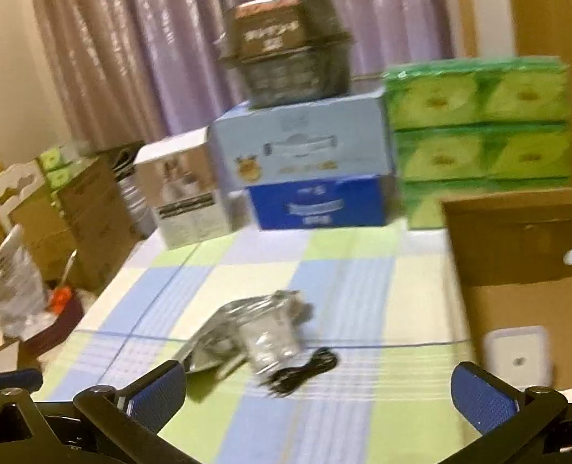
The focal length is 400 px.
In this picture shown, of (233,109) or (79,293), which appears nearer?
(233,109)

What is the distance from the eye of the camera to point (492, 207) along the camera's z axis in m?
0.412

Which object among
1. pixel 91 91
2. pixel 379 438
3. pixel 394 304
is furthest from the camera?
pixel 91 91

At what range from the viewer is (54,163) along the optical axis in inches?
56.54

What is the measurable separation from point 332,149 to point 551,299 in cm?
37.9

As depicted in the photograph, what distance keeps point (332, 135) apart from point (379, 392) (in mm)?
379

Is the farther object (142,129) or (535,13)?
(142,129)

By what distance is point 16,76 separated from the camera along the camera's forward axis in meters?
1.630

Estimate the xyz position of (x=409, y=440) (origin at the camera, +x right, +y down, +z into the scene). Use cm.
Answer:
(11.0, 18.8, 32.1)

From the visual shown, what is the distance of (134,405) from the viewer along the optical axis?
89mm

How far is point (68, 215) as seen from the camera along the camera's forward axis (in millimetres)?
1213

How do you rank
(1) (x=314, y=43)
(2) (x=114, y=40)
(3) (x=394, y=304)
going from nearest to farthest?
1. (3) (x=394, y=304)
2. (1) (x=314, y=43)
3. (2) (x=114, y=40)

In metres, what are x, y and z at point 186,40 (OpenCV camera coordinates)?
(-0.428, -0.811, 1.552)

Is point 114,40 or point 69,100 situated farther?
point 69,100

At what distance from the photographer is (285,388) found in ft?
1.352

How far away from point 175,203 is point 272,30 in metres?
0.344

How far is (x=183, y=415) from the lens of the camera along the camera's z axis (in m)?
0.410

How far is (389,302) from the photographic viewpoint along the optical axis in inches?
19.46

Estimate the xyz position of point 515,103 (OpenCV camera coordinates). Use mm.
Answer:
(305, -181, 470)

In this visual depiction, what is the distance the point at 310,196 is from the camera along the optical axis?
2.186 feet

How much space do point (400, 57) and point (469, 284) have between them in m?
1.192

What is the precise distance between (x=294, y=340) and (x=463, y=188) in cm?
33.1

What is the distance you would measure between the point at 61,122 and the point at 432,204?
1.996 m
